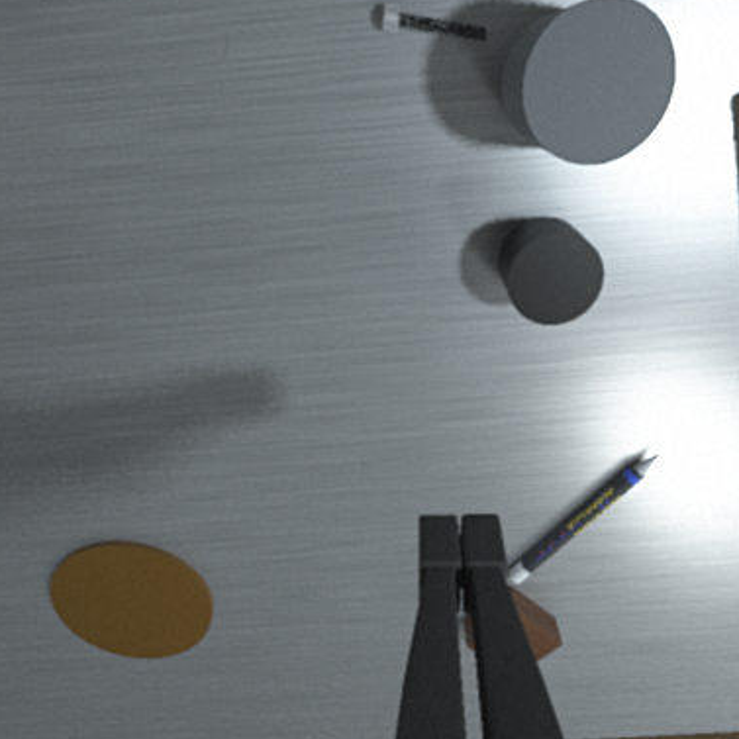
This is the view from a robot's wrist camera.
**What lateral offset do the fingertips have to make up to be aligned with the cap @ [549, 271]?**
0.037 meters right

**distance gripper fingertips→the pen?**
0.156 meters

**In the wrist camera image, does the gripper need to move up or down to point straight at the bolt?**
Up

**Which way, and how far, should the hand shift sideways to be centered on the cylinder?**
0.039 meters right

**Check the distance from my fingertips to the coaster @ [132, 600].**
0.245 meters

